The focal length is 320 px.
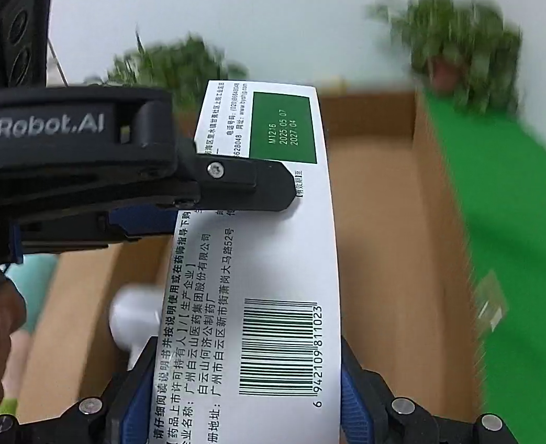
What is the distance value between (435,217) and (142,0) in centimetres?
123.3

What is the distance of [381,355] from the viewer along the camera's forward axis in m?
0.192

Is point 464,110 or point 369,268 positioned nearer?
point 369,268

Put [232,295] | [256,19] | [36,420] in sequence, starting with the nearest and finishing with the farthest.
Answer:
[232,295] < [36,420] < [256,19]

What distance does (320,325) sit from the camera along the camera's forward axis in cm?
10.6

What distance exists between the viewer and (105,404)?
6.8cm

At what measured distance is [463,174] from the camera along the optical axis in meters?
0.488

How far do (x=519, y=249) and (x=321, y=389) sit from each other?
362 mm

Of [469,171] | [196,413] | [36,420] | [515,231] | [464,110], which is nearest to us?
[196,413]

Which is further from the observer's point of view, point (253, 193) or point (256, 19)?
point (256, 19)

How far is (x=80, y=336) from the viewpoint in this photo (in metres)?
0.194

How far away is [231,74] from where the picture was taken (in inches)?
42.13

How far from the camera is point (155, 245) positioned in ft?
0.965

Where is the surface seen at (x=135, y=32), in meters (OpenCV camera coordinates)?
(-0.501, -0.743, 1.001)

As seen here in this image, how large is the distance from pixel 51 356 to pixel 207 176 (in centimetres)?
20.2

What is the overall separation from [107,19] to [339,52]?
894 millimetres

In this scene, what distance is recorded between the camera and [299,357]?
3.89 inches

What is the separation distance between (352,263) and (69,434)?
0.708ft

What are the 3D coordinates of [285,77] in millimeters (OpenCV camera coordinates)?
(51, -519, 1073)

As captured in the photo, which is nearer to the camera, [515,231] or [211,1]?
[515,231]

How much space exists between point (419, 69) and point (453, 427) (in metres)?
1.134

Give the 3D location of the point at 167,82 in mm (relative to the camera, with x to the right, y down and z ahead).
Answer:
(-303, -422, 859)

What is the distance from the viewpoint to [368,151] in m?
0.297
